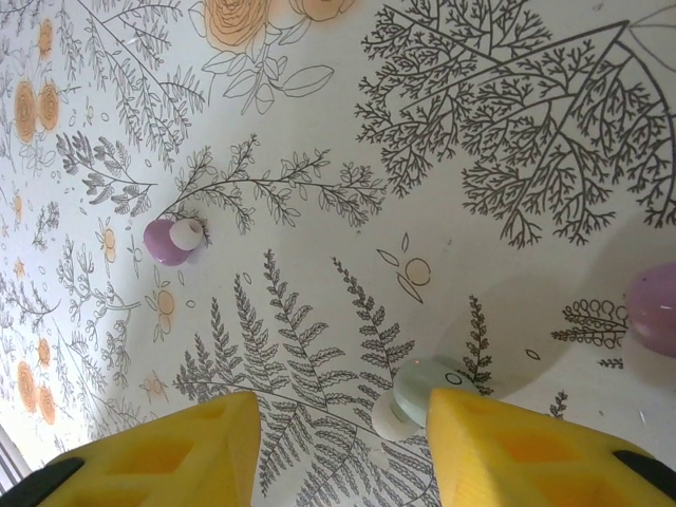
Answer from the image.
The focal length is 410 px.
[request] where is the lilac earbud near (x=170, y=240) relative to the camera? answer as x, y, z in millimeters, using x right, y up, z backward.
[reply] (-66, 5, -159)
